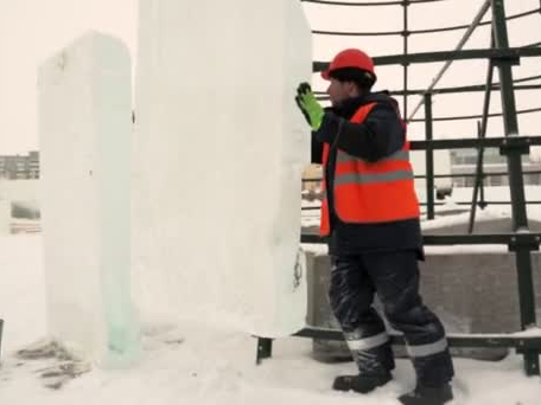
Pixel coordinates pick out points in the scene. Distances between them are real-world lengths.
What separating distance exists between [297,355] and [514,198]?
144cm

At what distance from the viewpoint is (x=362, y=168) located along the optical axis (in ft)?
6.66

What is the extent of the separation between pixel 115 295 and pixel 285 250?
133 cm

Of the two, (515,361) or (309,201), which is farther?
(309,201)

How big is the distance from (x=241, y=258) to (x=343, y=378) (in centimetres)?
83

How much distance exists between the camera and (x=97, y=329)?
106 inches

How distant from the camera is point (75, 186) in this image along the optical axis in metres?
2.90

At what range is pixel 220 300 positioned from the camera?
1.91m

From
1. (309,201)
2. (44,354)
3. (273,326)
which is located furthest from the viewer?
(309,201)

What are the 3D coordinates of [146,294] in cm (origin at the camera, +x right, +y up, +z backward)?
(-54, -40, -207)

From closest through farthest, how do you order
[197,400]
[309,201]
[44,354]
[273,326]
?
1. [273,326]
2. [197,400]
3. [44,354]
4. [309,201]

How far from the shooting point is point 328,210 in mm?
2223

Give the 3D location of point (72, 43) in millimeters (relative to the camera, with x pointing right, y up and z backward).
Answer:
(-1212, 983, -2938)

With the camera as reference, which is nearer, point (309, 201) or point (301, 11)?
point (301, 11)

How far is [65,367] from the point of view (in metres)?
2.75

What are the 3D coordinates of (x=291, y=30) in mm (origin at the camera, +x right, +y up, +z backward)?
(81, 659, -1763)

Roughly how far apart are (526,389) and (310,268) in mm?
1235

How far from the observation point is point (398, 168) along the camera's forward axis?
2004 millimetres

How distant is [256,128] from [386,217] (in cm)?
68

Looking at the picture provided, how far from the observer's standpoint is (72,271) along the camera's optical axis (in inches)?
116

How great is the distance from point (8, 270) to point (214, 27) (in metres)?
6.69

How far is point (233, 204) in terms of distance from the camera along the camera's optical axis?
187 cm
